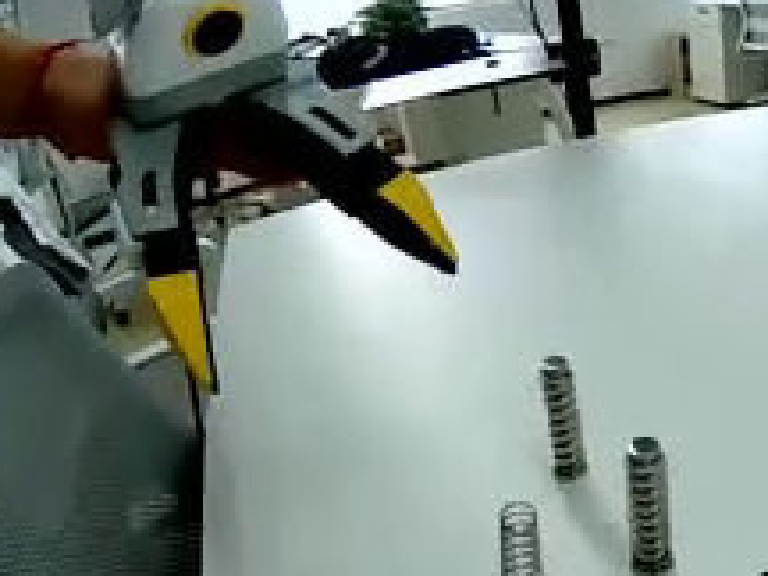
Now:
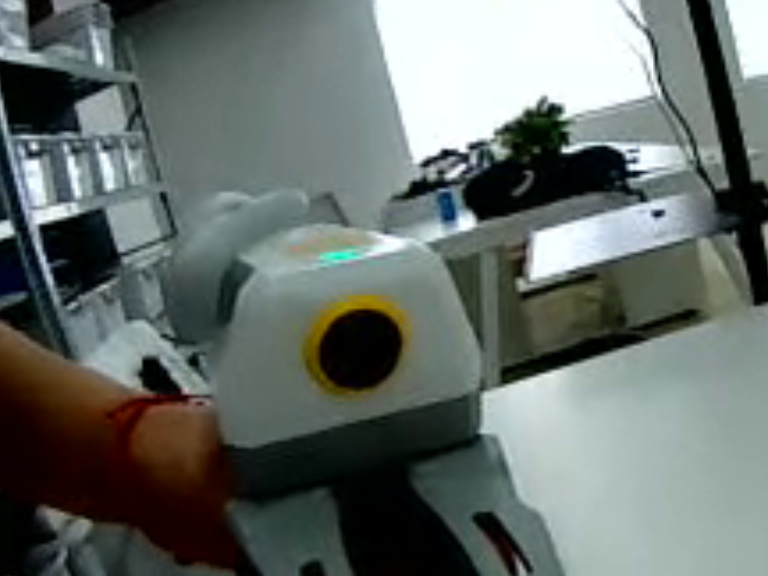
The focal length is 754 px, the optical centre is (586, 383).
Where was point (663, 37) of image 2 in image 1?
out of view
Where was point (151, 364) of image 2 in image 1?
[5, 202]
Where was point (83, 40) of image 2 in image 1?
out of view
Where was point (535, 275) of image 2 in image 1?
[370, 106]
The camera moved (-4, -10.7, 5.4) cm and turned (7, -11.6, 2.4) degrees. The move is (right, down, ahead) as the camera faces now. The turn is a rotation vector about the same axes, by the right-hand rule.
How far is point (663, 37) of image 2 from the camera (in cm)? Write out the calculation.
In image 1: out of view, so can't triangulate
Depth by eye ≈ 441.5 cm
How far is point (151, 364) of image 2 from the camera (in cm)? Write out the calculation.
In image 1: (5, 202)
Lens distortion: too large to triangulate
Depth by eye ≈ 115.3 cm
